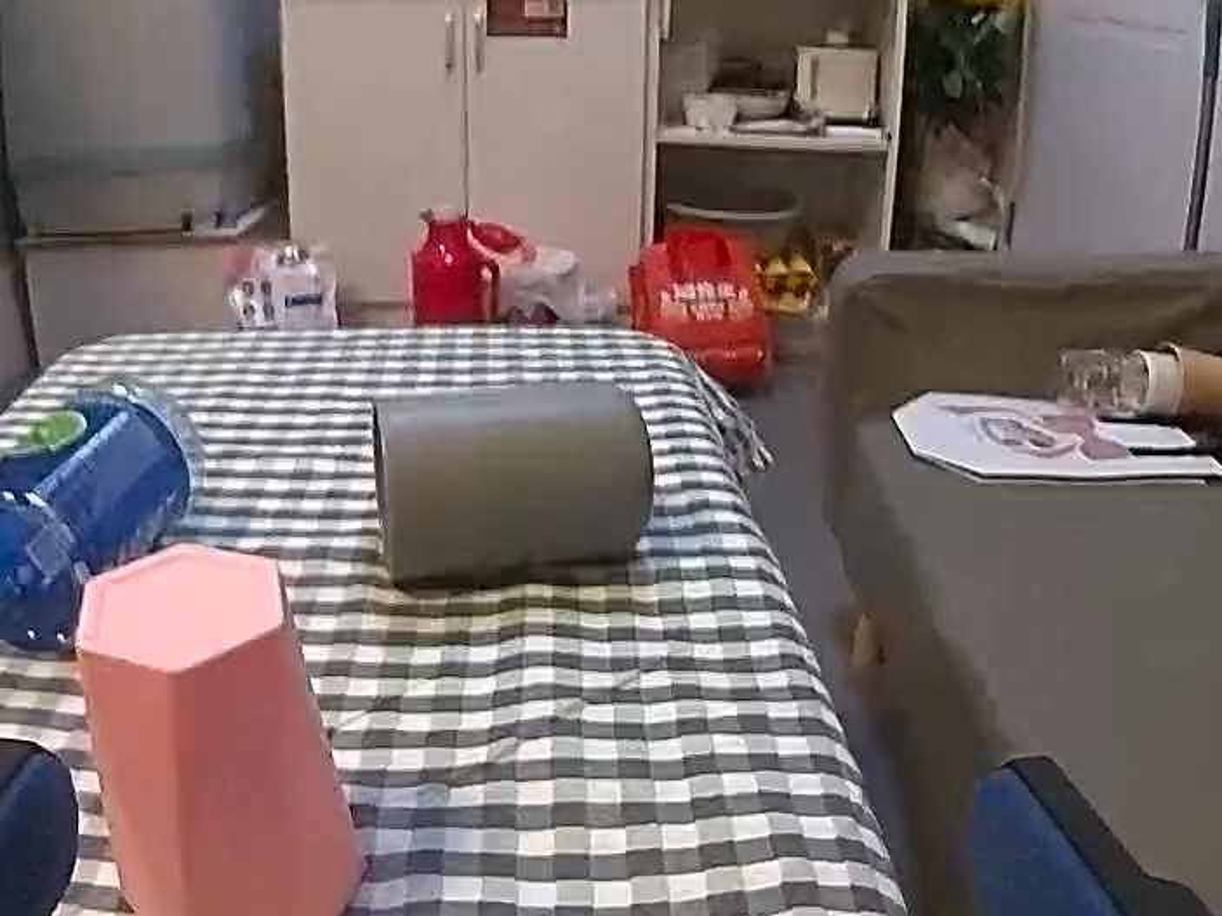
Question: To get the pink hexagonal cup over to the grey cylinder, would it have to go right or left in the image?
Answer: right

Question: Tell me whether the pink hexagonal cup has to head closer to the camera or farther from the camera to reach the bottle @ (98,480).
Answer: farther

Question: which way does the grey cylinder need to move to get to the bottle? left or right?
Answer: left

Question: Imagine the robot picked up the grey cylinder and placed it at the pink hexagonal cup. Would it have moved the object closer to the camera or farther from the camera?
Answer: closer

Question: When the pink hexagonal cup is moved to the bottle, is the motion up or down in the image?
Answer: up

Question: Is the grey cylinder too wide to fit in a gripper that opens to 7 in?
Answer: No.

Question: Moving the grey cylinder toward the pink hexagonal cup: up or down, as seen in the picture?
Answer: down

